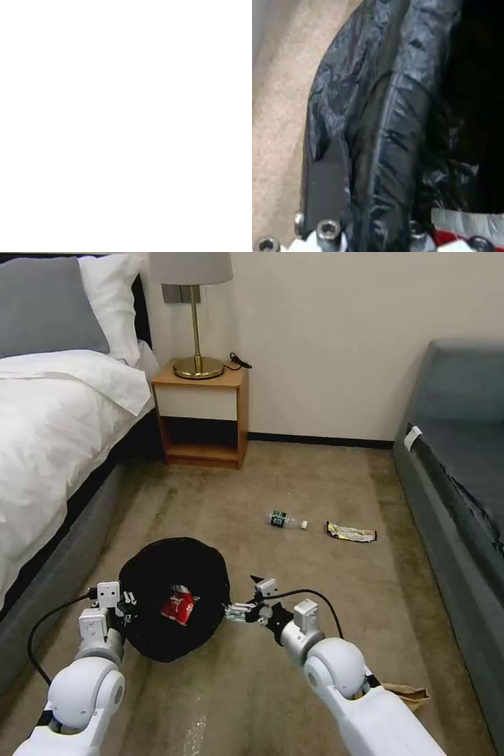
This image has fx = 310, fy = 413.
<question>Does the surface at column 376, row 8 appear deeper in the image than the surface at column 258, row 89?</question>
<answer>nope</answer>
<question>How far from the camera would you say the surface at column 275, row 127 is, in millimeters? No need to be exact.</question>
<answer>approx. 580 mm</answer>
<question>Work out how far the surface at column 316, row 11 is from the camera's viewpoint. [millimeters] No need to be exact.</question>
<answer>approx. 845 mm</answer>
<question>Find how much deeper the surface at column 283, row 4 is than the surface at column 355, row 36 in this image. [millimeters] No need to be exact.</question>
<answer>approx. 738 mm</answer>
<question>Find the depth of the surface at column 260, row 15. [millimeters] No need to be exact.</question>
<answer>approx. 726 mm</answer>
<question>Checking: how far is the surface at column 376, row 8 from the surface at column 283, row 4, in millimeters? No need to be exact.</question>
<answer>approx. 819 mm</answer>
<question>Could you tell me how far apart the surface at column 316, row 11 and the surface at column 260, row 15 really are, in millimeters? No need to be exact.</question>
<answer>approx. 168 mm</answer>
